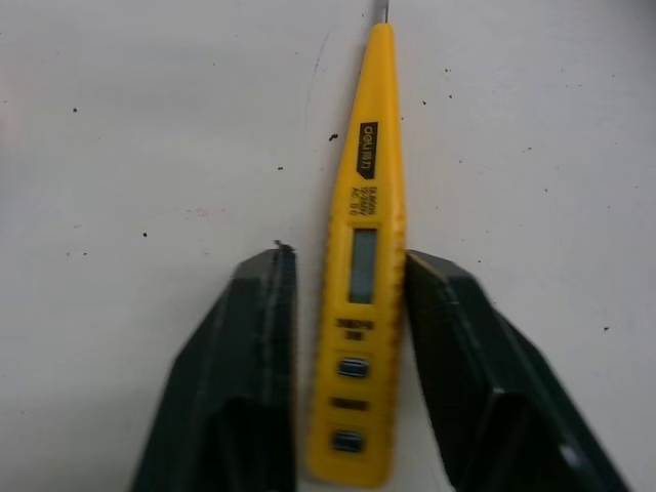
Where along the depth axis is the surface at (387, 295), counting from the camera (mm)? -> 91 mm
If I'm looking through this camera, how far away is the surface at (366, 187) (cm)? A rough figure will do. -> 10 cm
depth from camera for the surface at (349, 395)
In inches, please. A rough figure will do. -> 3 in
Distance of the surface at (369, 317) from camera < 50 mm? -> No
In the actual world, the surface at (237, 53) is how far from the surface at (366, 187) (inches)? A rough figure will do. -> 2 in
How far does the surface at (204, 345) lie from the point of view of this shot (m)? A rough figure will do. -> 0.07 m
